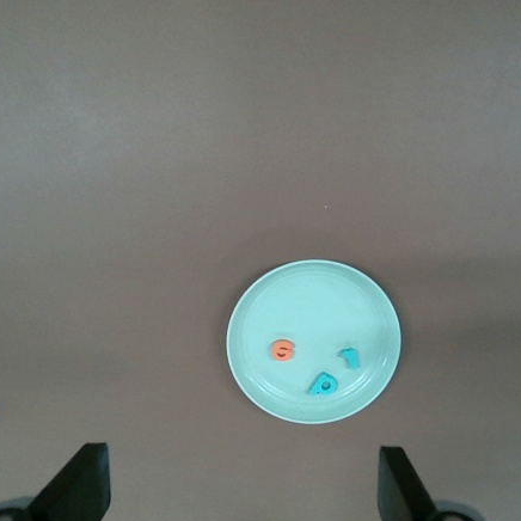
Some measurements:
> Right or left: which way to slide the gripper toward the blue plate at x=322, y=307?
Right
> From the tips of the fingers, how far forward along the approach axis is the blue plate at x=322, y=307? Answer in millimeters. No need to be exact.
375 mm
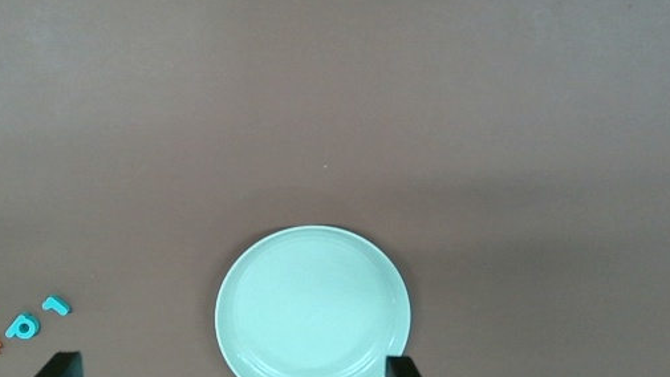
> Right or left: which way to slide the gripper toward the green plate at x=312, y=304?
Right
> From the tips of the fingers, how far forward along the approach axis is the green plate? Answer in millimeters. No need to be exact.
365 mm
